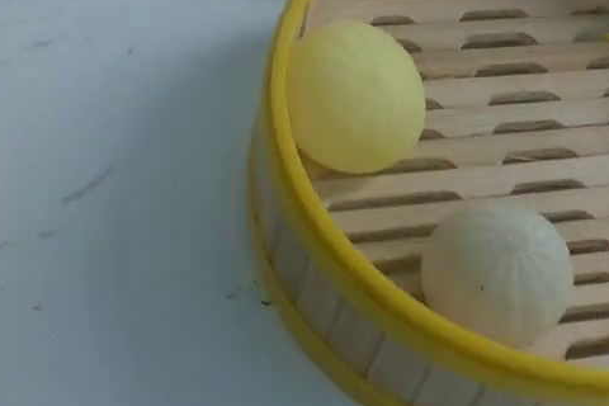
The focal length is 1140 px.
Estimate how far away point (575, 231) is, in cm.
42.6
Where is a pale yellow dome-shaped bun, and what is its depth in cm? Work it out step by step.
Position in the image: (353, 71)
Edges: (356, 20), (356, 173)
Span in the image = 173 - 20 = 153 px
Actual span ≈ 5.4 cm
Distance = focal length × actual span / span in the image = 1140 × 5.4 / 153 = 40.2 cm
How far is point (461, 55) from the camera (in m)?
0.458
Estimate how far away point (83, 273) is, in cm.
40.8
